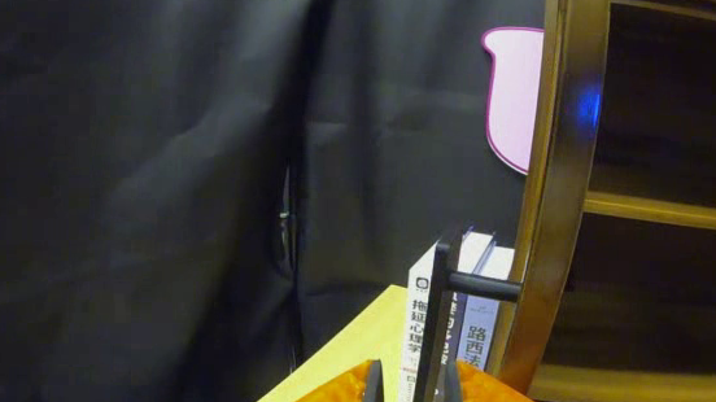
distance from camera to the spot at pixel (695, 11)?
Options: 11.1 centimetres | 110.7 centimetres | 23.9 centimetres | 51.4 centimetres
23.9 centimetres
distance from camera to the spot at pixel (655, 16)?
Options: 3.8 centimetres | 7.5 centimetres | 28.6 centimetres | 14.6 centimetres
28.6 centimetres
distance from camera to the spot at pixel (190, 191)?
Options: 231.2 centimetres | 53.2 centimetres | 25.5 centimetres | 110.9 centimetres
53.2 centimetres
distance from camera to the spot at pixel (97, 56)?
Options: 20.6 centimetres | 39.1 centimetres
39.1 centimetres
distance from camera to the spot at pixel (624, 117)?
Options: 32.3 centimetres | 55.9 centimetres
55.9 centimetres
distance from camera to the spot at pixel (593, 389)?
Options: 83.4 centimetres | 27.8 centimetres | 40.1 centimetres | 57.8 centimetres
40.1 centimetres
